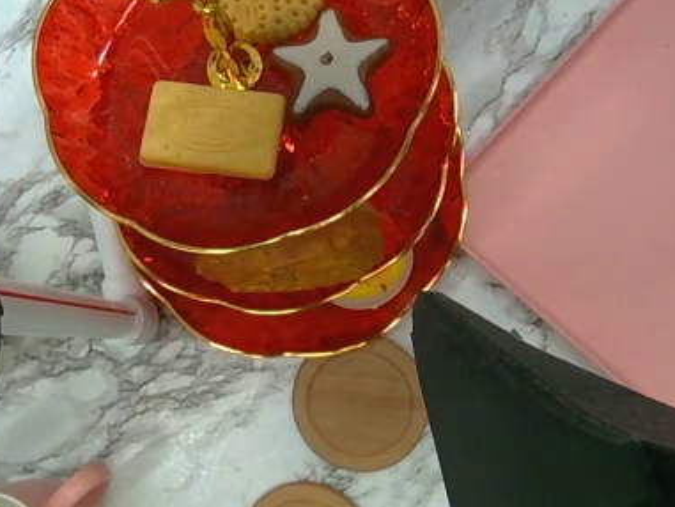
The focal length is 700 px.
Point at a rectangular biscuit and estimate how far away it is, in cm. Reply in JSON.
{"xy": [213, 128], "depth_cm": 27.9}
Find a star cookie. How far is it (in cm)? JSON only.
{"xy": [332, 64], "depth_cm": 27.3}
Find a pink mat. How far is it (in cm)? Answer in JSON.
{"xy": [640, 192], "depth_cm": 45.7}
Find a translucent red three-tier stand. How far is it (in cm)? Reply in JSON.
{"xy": [193, 50], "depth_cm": 29.4}
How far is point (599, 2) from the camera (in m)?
0.488
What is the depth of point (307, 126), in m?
0.279
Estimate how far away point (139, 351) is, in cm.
50.6
